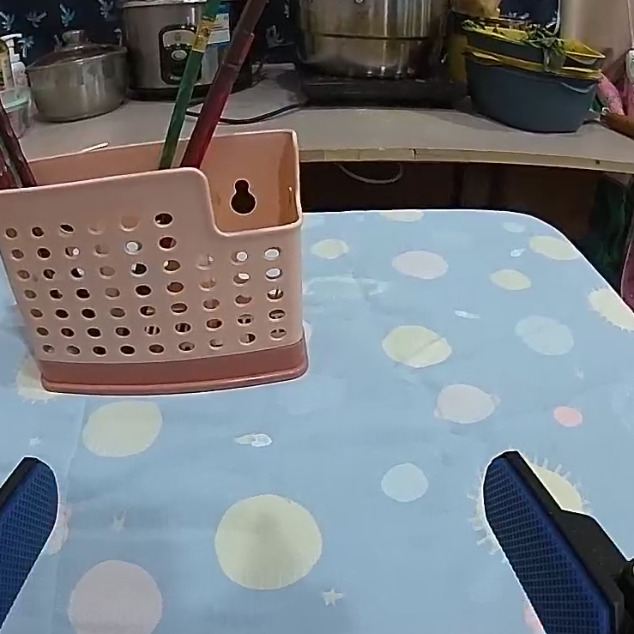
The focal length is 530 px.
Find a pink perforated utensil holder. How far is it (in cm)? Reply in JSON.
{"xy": [147, 279], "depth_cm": 29.6}
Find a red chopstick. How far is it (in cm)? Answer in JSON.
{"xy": [242, 39], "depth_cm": 21.9}
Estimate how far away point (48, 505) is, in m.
0.107
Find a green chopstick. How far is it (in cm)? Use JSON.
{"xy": [184, 85], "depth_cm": 25.7}
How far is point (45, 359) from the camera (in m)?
0.335
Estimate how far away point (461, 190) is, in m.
0.780
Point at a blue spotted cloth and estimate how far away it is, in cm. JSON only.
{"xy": [270, 631], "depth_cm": 20.7}
